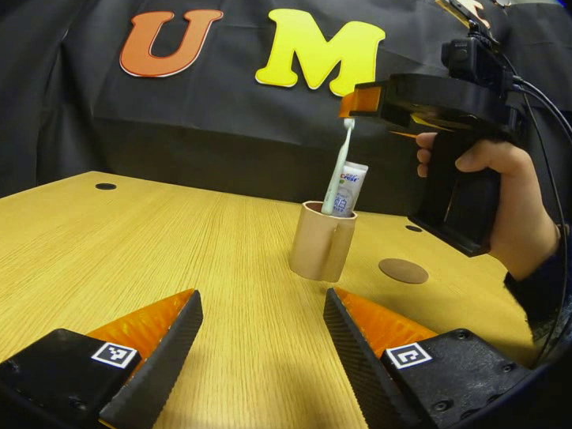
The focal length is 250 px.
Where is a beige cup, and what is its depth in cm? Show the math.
Position in the image: (321, 240)
Endpoints: (295, 235), (349, 248)
Apparent size = √((349 − 295)² + (248 − 235)²) = 56 px
Physical size ≈ 6.9 cm
Depth = focal length × physical size / apparent size = 250 × 6.9 / 56 = 30.8 cm
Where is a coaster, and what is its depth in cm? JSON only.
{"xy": [402, 270], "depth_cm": 35.6}
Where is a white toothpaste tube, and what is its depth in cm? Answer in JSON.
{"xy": [353, 171], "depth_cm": 31.6}
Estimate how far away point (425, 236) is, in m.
0.57
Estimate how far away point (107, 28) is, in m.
0.53
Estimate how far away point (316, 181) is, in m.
0.68
